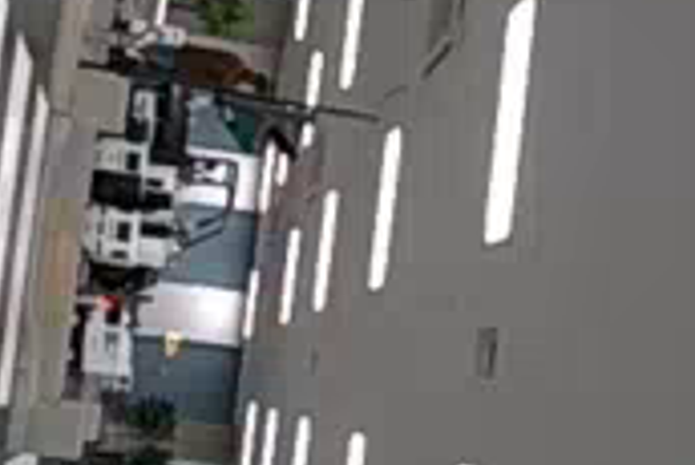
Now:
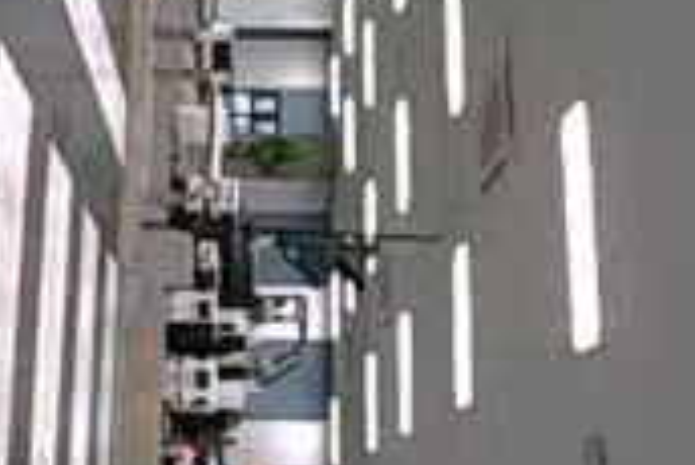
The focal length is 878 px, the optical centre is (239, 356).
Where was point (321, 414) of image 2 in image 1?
[239, 284]
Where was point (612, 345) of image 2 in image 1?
[518, 242]
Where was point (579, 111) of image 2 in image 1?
[528, 5]
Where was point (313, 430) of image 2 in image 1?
[229, 299]
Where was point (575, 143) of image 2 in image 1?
[519, 37]
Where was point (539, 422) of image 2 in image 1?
[442, 309]
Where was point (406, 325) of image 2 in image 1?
[332, 203]
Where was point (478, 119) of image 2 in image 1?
[431, 0]
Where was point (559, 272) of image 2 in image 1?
[483, 166]
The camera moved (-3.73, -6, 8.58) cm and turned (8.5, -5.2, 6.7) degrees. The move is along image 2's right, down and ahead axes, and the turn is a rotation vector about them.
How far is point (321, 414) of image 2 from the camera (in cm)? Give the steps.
Match in image 1: (239, 284)
Lens distortion: small
With the camera's turn undone = (239, 284) rotated by (-8.5, 5.2, -6.7) degrees = (318, 410)
Disparity in y = 410 - 414 = -4 px, too small to triangulate
Estimated depth ≈ 1273.1 cm
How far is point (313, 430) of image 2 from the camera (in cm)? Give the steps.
Match in image 1: (229, 299)
Lens distortion: small
With the camera's turn undone = (229, 299) rotated by (-8.5, 5.2, -6.7) degrees = (310, 426)
Disparity in y = 426 - 430 = -4 px, too small to triangulate
Estimated depth ≈ 1267.6 cm
